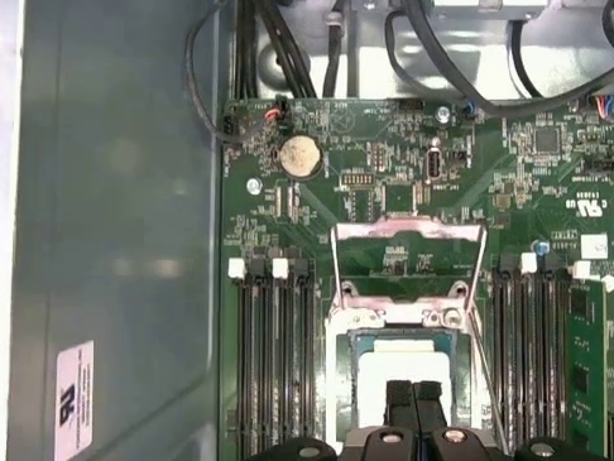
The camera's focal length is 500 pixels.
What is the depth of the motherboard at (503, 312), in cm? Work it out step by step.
True size ≈ 15.7 cm
Opposite edges: (500, 442), (508, 120)
Size in the image = √((508 - 500)² + (442 - 120)²) = 322 px
Depth = focal length × true size / size in the image = 500 × 15.7 / 322 = 24.4 cm
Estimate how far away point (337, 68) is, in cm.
26.9
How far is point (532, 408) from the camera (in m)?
0.240
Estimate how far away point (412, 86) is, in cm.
26.5
